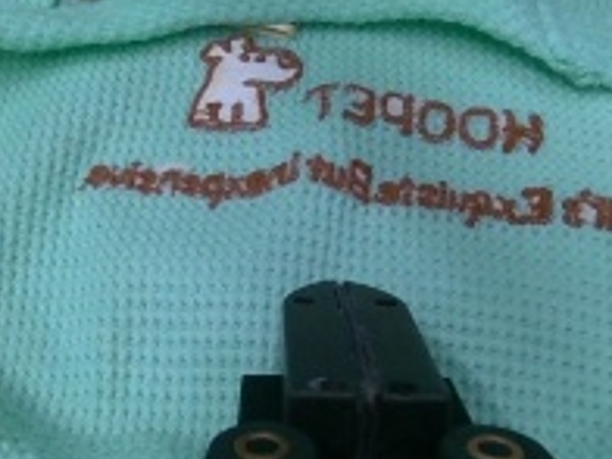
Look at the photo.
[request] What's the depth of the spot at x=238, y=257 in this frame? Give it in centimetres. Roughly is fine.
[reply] 10 centimetres.
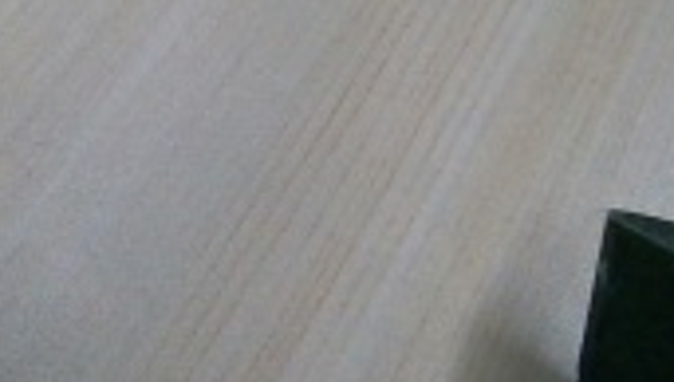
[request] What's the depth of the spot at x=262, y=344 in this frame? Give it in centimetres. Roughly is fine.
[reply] 10 centimetres.
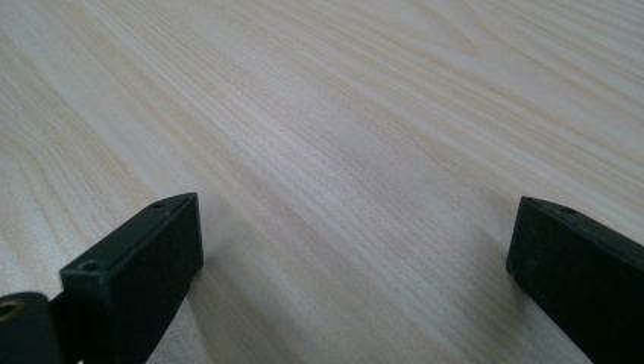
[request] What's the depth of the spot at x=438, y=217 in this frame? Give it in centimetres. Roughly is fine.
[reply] 11 centimetres.
